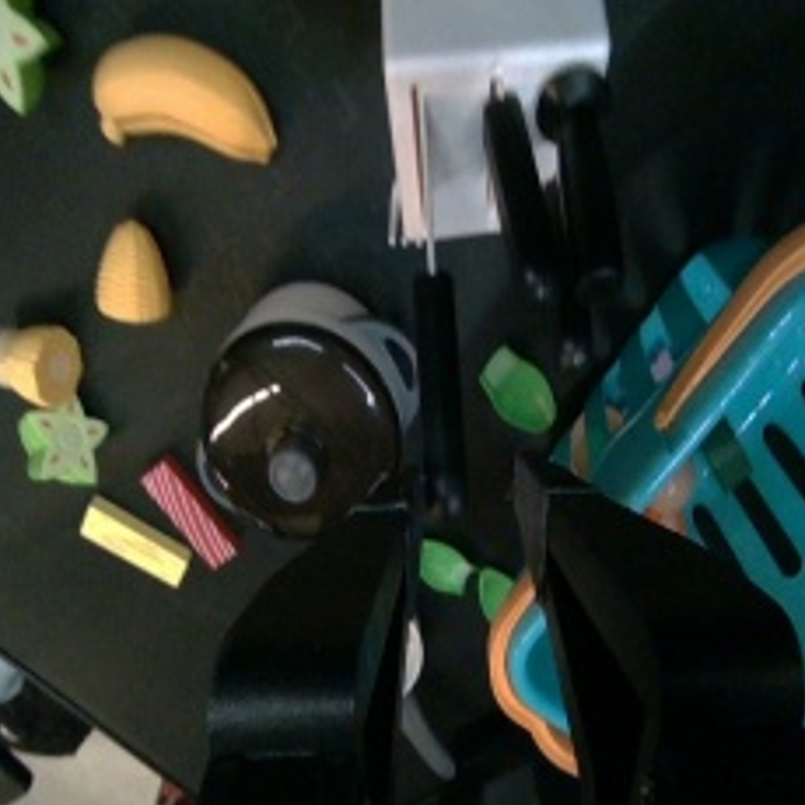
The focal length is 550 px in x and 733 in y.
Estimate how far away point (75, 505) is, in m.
0.402
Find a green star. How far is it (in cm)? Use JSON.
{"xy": [61, 442], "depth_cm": 34.6}
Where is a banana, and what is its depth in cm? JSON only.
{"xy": [148, 82], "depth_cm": 25.7}
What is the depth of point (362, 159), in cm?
30.4
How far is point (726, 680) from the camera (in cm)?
7.2
